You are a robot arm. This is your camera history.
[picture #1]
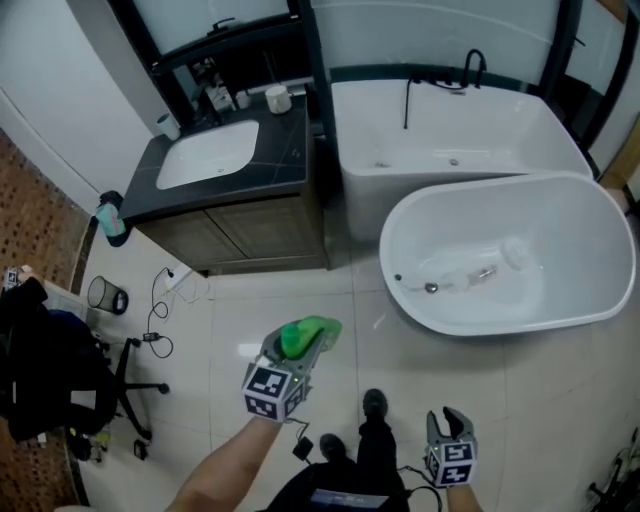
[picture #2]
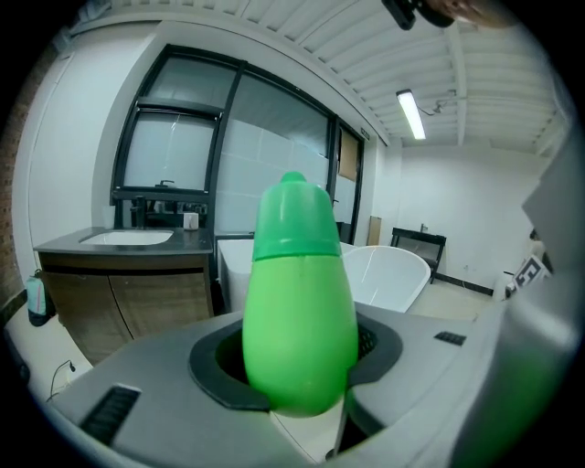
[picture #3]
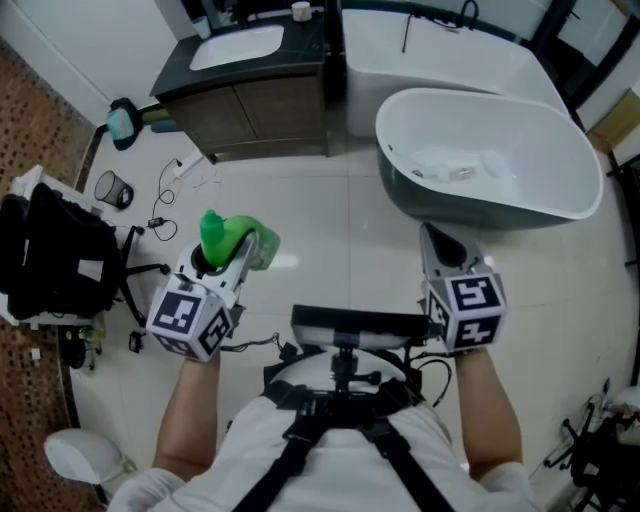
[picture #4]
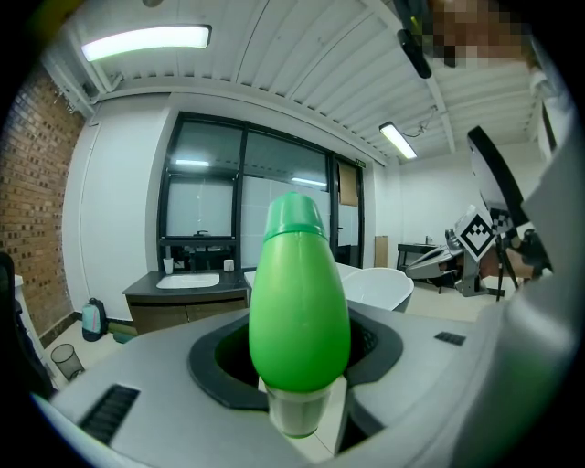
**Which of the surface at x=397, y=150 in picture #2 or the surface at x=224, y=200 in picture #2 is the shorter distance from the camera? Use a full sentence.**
Between the surface at x=397, y=150 in picture #2 and the surface at x=224, y=200 in picture #2, the lens is nearest to the surface at x=224, y=200 in picture #2.

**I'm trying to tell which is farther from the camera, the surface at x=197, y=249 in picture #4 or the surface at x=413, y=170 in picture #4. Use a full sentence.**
Between the surface at x=197, y=249 in picture #4 and the surface at x=413, y=170 in picture #4, the more distant from the lens is the surface at x=413, y=170 in picture #4.

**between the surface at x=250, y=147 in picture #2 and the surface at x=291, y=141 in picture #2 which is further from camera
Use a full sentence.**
In terms of distance to the camera, between the surface at x=250, y=147 in picture #2 and the surface at x=291, y=141 in picture #2 the larger belongs to the surface at x=291, y=141 in picture #2.

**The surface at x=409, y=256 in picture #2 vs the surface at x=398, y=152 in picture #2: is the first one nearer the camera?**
Yes

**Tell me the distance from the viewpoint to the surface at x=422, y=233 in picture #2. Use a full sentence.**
The surface at x=422, y=233 in picture #2 sits 189 cm from the camera.

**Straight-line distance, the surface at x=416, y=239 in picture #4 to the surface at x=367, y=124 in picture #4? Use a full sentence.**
The segment joining the surface at x=416, y=239 in picture #4 and the surface at x=367, y=124 in picture #4 has a length of 252 cm.

